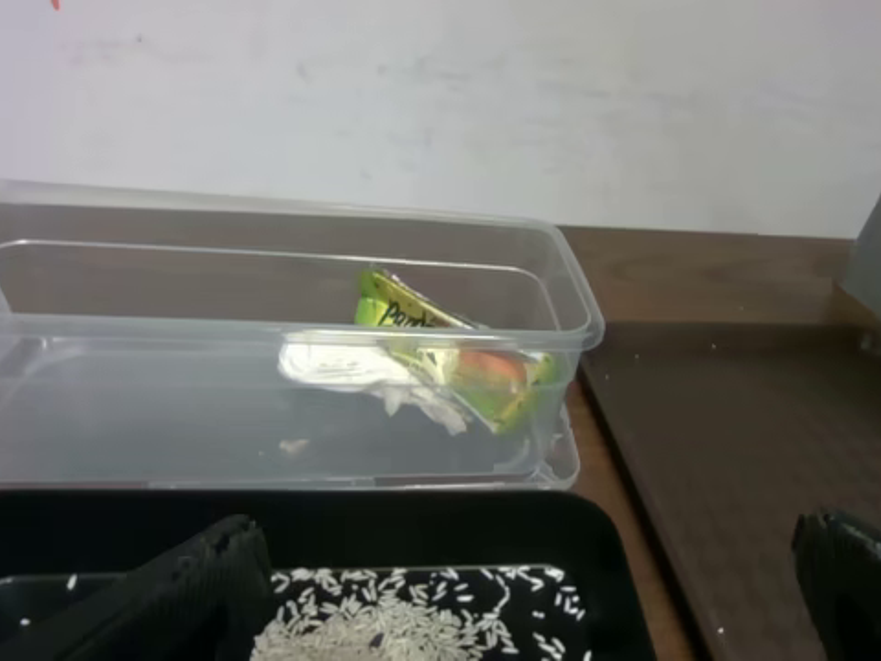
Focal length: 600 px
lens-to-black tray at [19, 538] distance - 23.2 cm
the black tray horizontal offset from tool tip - left 20.0 cm
